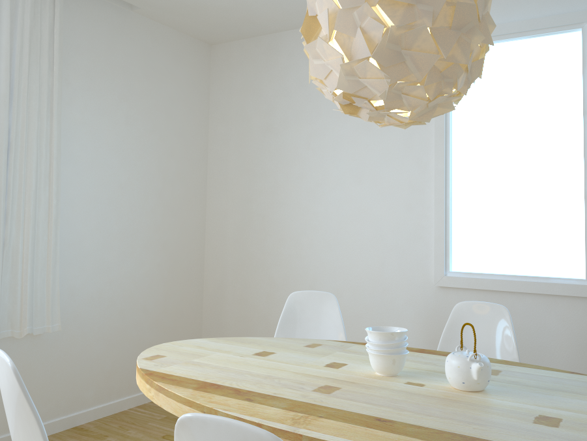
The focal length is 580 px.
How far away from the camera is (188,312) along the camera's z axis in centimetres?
446

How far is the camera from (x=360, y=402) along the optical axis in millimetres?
1745

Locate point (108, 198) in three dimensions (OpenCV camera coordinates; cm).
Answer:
(-121, -14, 378)

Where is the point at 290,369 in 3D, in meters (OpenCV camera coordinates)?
(-0.01, 0.54, 2.13)

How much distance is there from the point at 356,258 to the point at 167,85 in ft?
6.14

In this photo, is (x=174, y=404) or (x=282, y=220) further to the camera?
(x=282, y=220)

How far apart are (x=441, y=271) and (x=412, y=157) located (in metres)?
0.74

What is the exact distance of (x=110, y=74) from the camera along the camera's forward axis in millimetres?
3769

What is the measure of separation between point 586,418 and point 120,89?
130 inches

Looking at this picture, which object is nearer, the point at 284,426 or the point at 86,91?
the point at 284,426

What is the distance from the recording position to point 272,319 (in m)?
4.25

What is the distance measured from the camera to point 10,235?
3.13 metres

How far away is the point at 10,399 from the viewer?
1501mm

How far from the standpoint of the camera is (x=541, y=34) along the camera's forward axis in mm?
3270

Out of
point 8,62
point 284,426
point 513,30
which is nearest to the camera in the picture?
point 284,426

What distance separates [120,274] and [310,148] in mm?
1564

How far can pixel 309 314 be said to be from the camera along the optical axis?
123 inches

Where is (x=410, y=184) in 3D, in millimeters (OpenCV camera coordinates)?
(756, -234, 3705)

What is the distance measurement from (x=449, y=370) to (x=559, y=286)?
161 centimetres

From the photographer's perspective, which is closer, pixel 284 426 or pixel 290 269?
pixel 284 426

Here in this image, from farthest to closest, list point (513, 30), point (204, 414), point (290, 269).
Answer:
point (290, 269) → point (513, 30) → point (204, 414)

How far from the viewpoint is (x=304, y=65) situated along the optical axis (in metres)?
4.15

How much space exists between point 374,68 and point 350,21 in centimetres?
16
